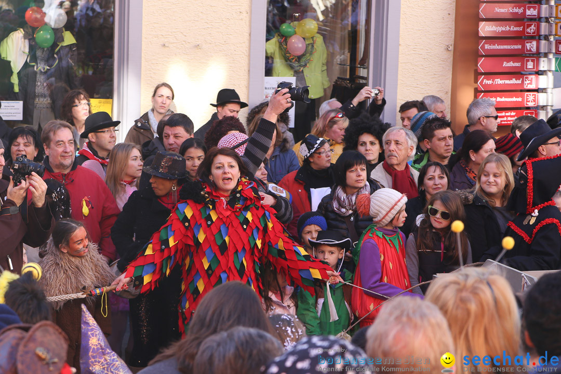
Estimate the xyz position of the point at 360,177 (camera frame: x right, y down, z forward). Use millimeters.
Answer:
(610, -73, 9594)

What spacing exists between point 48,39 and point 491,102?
483 centimetres

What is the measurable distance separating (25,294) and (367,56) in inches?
415

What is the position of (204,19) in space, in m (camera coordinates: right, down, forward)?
(-0.83, -1.84, 13.86)

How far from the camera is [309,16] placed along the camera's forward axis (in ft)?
49.4

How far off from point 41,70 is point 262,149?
598cm

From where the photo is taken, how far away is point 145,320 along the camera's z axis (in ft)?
29.3

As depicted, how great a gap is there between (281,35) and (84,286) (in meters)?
7.26

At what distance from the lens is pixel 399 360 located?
3.98m

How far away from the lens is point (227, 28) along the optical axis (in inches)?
550

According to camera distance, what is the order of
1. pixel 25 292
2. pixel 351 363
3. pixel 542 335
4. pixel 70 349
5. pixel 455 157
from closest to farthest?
pixel 351 363
pixel 542 335
pixel 25 292
pixel 70 349
pixel 455 157

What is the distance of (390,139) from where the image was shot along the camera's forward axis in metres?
11.0

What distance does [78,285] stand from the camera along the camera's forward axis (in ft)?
26.3

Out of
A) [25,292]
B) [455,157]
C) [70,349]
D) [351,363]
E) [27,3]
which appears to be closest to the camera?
[351,363]

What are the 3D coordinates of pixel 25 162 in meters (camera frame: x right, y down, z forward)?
(-1.58, -0.15, 7.82)

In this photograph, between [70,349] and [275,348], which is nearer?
[275,348]

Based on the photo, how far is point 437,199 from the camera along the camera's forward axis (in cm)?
899

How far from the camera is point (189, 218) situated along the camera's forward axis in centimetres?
777

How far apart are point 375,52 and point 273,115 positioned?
6777mm

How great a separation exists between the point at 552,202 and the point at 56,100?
6.97 meters

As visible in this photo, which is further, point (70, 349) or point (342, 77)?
point (342, 77)

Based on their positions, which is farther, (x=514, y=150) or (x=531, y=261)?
(x=514, y=150)

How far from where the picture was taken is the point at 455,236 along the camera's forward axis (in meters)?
8.83
